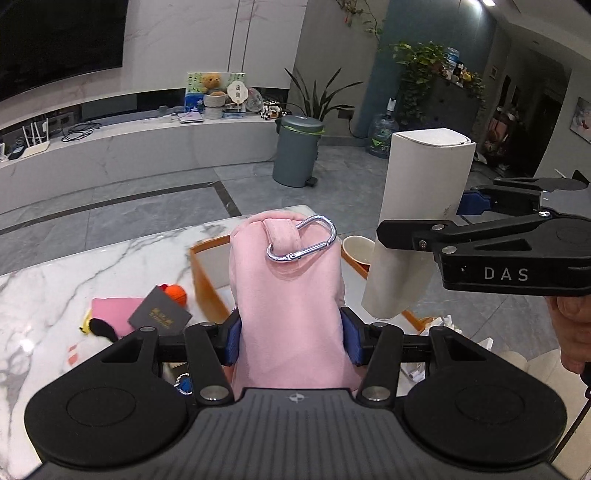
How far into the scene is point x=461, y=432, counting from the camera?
40 mm
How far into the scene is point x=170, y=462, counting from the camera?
36 mm
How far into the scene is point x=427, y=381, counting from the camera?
60 mm
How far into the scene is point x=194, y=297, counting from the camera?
405 mm
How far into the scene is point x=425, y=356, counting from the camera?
87 mm
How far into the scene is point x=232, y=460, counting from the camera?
39 mm
